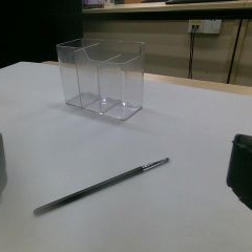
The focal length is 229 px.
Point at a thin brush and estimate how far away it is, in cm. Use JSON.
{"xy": [99, 186], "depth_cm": 22.3}
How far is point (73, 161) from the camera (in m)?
0.263
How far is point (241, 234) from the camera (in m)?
0.169
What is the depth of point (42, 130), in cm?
32.9
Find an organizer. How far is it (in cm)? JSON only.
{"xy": [101, 79], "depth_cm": 32.2}
